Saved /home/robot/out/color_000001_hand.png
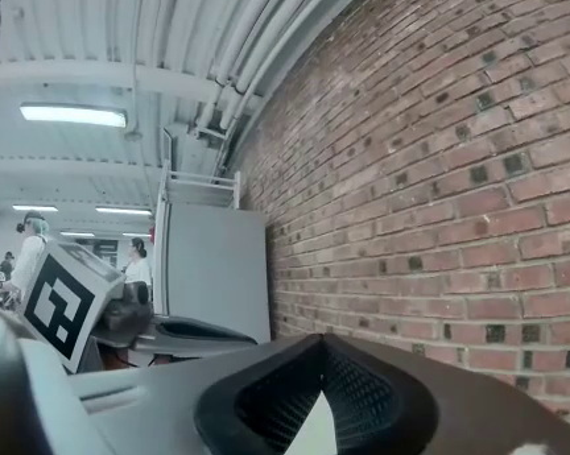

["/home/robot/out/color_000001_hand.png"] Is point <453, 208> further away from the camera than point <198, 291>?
nope

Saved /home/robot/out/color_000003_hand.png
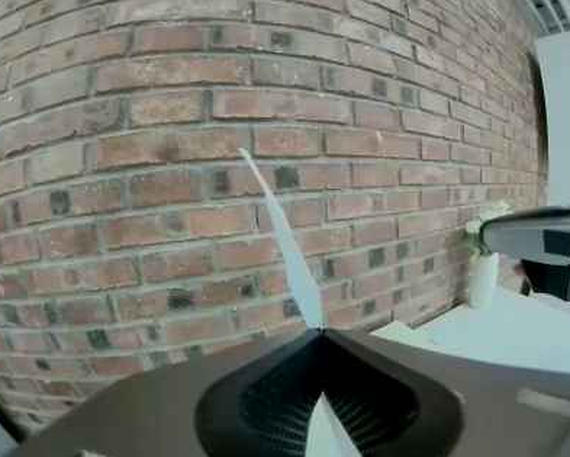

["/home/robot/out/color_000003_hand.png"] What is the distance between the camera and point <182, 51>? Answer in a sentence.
It's about 0.273 meters away.

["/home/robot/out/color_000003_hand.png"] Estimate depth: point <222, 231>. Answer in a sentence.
The camera is 0.342 meters from point <222, 231>.

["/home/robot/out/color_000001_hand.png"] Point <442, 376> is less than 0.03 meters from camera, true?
nope

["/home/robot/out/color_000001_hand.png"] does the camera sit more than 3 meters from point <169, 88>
nope

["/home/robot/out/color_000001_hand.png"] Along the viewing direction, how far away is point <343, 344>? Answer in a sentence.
I'd say 0.088 meters.

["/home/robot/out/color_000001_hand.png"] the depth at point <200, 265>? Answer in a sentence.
That's 0.914 meters.

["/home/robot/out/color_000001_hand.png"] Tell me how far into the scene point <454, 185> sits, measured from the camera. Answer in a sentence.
I'd estimate 0.356 meters.

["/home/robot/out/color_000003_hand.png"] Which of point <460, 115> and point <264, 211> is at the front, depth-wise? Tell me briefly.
Point <264, 211>, it seems.

